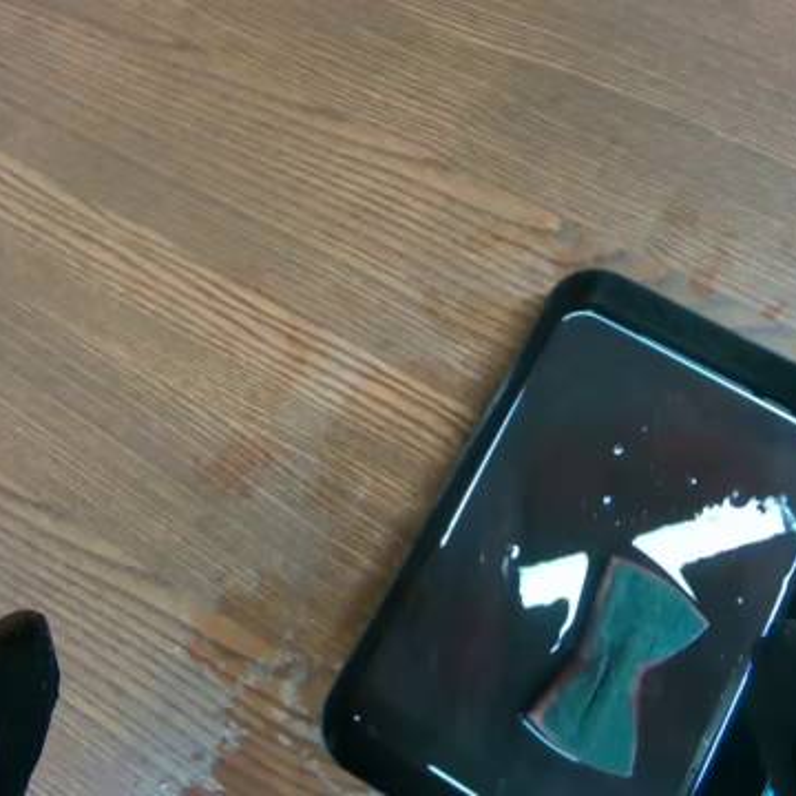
How much approach distance remains between the fingertips and the dark green sponge seen at (646, 620)?
=> ~20.6cm
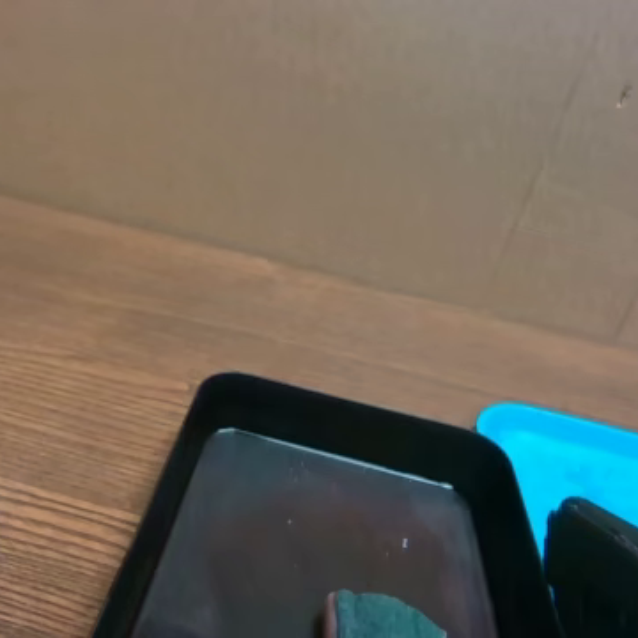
How much approach distance remains between the fingertips and the dark green sponge seen at (371, 608)?
=> ~9.6cm
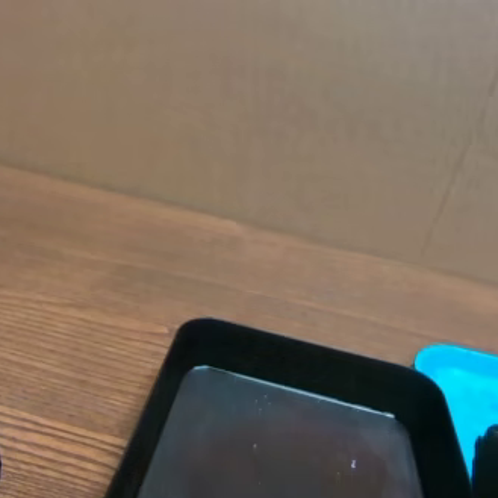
How much approach distance remains between the fingertips and the black tray seen at (285, 423)?
=> ~18.8cm
